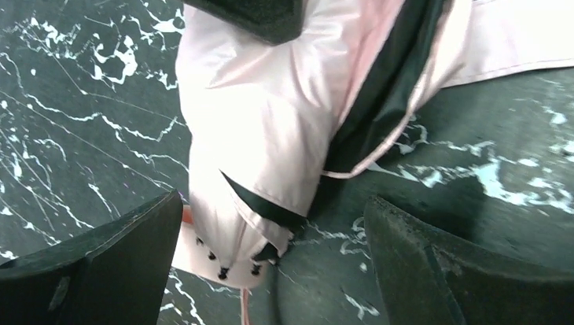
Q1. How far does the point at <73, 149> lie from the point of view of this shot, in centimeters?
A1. 23.9 cm.

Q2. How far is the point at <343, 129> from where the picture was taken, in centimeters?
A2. 13.0 cm.

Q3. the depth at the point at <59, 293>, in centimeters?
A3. 6.6 cm.

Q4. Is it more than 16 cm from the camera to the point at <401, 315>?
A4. No.

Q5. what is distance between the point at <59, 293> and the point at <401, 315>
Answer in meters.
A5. 0.095 m.

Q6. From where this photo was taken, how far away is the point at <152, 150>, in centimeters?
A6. 20.8 cm.

